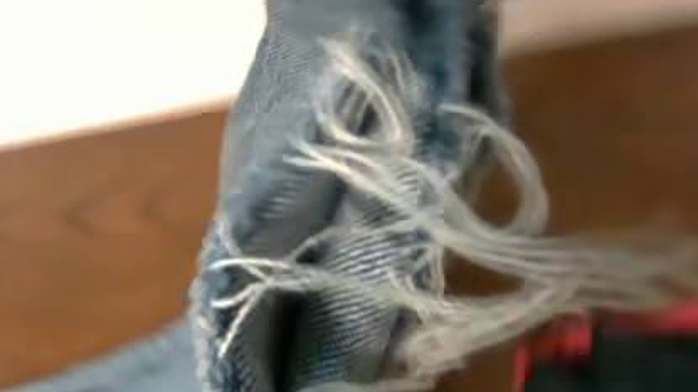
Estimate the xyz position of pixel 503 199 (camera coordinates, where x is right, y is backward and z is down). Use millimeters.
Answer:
(116, -422, 3)

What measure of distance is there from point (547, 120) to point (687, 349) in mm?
187

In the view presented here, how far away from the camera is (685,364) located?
329mm

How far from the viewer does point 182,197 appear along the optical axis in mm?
508

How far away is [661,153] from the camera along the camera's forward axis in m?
0.404

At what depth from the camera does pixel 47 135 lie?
57.6 cm

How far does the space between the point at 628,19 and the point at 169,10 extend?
354 mm

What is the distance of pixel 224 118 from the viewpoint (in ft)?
1.745

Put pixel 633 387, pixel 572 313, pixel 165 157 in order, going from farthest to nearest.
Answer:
pixel 165 157, pixel 572 313, pixel 633 387

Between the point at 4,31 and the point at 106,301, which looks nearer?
the point at 4,31

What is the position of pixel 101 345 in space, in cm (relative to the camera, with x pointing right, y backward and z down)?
(-21.9, -46.5, 13.3)

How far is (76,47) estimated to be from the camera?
0.451m

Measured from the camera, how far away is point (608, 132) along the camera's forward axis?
42.2cm

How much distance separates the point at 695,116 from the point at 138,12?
1.383ft

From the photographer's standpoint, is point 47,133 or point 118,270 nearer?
point 118,270

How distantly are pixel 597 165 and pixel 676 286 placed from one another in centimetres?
9.8

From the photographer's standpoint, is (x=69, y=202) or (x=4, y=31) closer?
(x=4, y=31)

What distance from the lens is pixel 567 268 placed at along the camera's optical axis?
1.277 ft

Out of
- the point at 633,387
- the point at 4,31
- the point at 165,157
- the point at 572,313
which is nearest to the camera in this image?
the point at 633,387

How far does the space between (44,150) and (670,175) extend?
0.601 meters

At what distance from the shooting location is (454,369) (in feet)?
1.249

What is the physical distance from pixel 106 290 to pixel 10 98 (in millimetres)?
218

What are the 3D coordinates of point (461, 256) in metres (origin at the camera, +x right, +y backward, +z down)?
(0.081, -0.403, 0.044)
